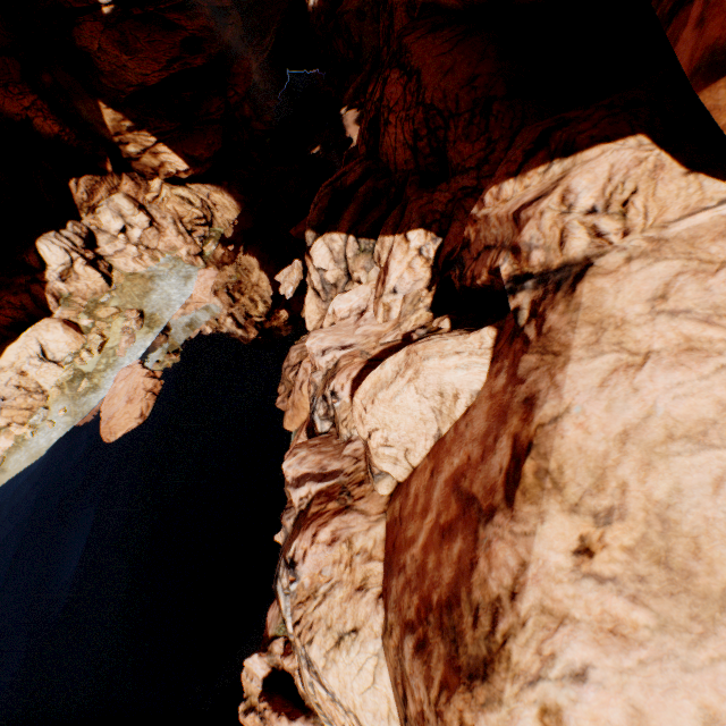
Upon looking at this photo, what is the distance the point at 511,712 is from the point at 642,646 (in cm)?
111

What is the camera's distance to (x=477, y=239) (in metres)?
7.37

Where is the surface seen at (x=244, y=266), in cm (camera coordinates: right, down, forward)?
(-844, -691, 2586)

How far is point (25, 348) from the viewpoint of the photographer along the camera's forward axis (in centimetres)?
2209

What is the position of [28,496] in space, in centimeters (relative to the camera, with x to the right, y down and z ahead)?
(-1772, 707, 1925)

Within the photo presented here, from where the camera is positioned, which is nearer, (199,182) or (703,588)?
(703,588)

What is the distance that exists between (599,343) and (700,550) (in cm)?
201

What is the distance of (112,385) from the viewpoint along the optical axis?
22234 millimetres

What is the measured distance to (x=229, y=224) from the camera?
30562 millimetres

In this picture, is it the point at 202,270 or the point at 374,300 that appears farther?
the point at 202,270

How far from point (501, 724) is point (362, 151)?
16.1m

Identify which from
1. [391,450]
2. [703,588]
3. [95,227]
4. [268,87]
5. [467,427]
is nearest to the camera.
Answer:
[703,588]

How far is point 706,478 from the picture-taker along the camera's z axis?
3055 millimetres

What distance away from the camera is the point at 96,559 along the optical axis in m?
15.5

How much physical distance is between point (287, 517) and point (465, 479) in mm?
4932

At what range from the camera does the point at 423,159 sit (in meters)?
11.6

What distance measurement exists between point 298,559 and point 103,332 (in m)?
24.8

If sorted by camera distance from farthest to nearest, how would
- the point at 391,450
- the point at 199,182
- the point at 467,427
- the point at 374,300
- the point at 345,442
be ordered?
1. the point at 199,182
2. the point at 374,300
3. the point at 345,442
4. the point at 391,450
5. the point at 467,427

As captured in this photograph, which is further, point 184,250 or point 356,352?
point 184,250

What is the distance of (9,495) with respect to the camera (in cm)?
1986

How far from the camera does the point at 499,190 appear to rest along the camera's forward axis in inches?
276

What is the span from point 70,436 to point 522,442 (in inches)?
1006

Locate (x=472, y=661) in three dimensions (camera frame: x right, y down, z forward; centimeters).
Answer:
(96, 262, 318)
